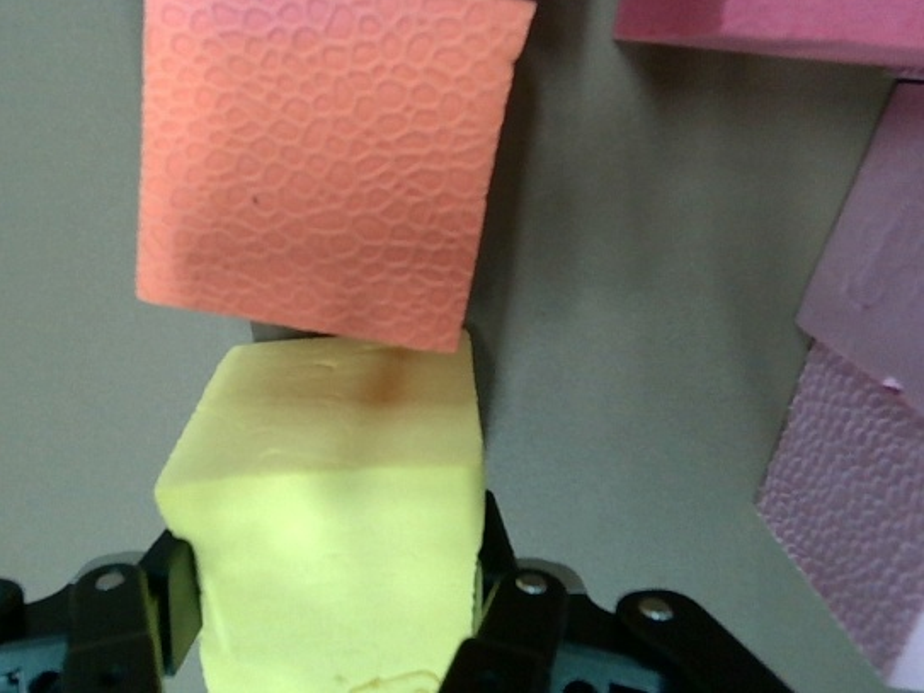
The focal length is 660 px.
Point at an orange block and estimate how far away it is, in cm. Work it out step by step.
Pixel: (320, 157)
Opposite edges: (141, 116), (490, 176)
Size in pixels = √((490 - 141)² + (176 - 116)²) = 354 px
Physical size ≈ 5.7 cm
Distance from the camera = focal length · physical size / size in pixels = 660 · 5.7 / 354 = 10.6 cm
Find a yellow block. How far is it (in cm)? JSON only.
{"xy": [332, 523], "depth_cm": 12.5}
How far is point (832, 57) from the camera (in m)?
0.129
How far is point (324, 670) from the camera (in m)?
0.139
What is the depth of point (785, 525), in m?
0.184
